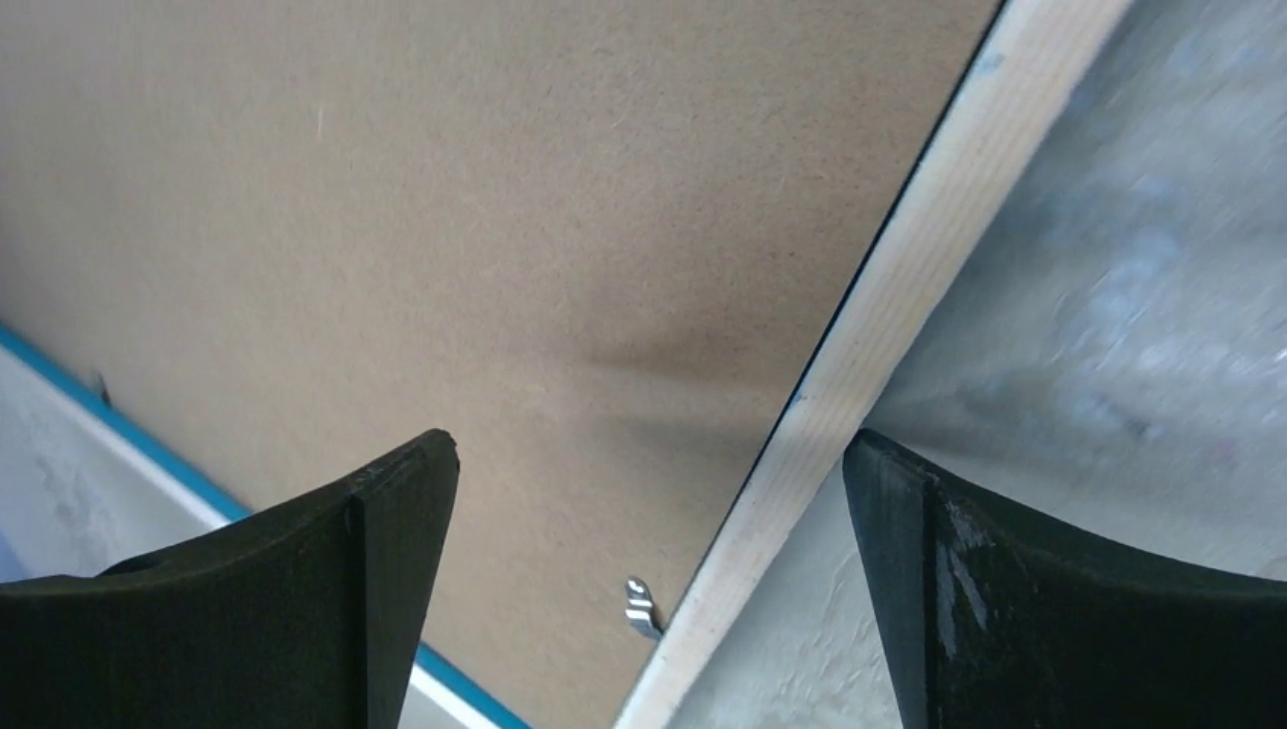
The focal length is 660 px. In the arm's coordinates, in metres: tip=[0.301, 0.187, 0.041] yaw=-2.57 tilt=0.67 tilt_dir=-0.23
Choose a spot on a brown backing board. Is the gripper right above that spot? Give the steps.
Brown backing board: at (386, 219)
Spot straight below the gripper: (693, 401)
Offset right in the image ≈ -0.100 m
Offset up in the image ≈ 0.037 m
Image right, in the arm's axes = (cos(yaw), sin(yaw)) = (cos(-2.57), sin(-2.57)) = (-0.841, -0.541)
Image up, in the arm's axes = (-sin(yaw), cos(yaw)) = (0.541, -0.841)
Move = offset right × image right + offset up × image up = -0.100 × (-0.841, -0.541) + 0.037 × (0.541, -0.841) = (0.104, 0.023) m
Target = tip + move = (0.301, 0.187) + (0.104, 0.023) = (0.405, 0.210) m
Length of the move = √(0.104² + 0.023²) = 0.107 m
Lined up (within 0.02 m)? 0.107 ≥ 0.02, so no
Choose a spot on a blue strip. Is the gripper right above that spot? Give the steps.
Blue strip: at (176, 467)
Spot straight below the gripper: (693, 401)
Offset right in the image ≈ -0.286 m
Offset up in the image ≈ -0.104 m
Image right, in the arm's axes = (cos(yaw), sin(yaw)) = (cos(-2.57), sin(-2.57)) = (-0.841, -0.541)
Image up, in the arm's axes = (-sin(yaw), cos(yaw)) = (0.541, -0.841)
Move = offset right × image right + offset up × image up = -0.286 × (-0.841, -0.541) + (-0.104) × (0.541, -0.841) = (0.184, 0.242) m
Target = tip + move = (0.301, 0.187) + (0.184, 0.242) = (0.485, 0.429) m
Length of the move = √(0.184² + 0.242²) = 0.304 m
Lined up (within 0.02 m)? 0.304 ≥ 0.02, so no
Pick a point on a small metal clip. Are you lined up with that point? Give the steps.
Small metal clip: at (641, 611)
Spot straight below the gripper: (693, 401)
Offset right in the image ≈ -0.017 m
Offset up in the image ≈ -0.080 m
Image right, in the arm's axes = (cos(yaw), sin(yaw)) = (cos(-2.57), sin(-2.57)) = (-0.841, -0.541)
Image up, in the arm's axes = (-sin(yaw), cos(yaw)) = (0.541, -0.841)
Move = offset right × image right + offset up × image up = -0.017 × (-0.841, -0.541) + (-0.080) × (0.541, -0.841) = (-0.029, 0.076) m
Target = tip + move = (0.301, 0.187) + (-0.029, 0.076) = (0.272, 0.263) m
Length of the move = √((-0.029)² + 0.076²) = 0.081 m
Lined up (within 0.02 m)? 0.081 ≥ 0.02, so no
